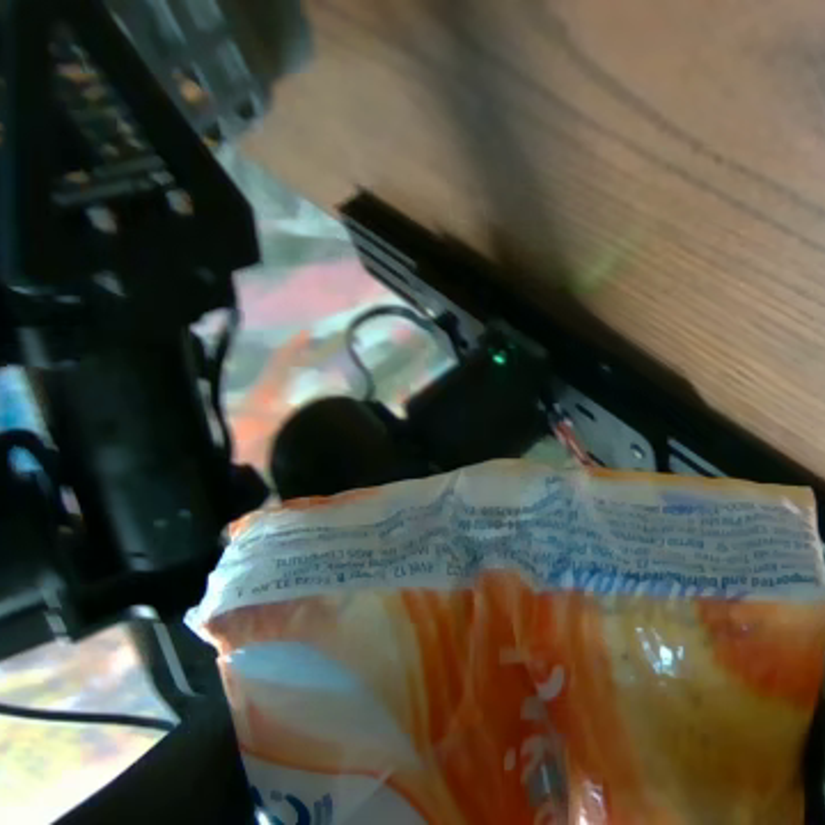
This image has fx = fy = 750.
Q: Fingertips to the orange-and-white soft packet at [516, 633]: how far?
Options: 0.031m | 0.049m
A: 0.031m
